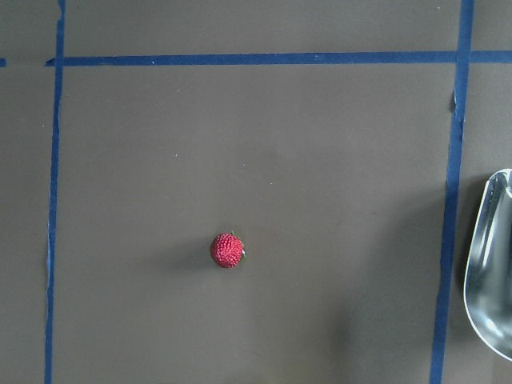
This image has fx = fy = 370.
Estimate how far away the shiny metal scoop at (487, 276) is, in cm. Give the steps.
Actual size ≈ 12.5 cm
Edge pixels: (487, 180), (487, 346)
Apparent size = 346 − 180 = 166 px
Depth = focal length × actual size ÷ apparent size = 370 × 12.5 ÷ 166 = 27.9 cm
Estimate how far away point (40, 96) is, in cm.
40.8
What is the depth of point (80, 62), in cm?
39.5
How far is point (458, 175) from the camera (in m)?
0.314
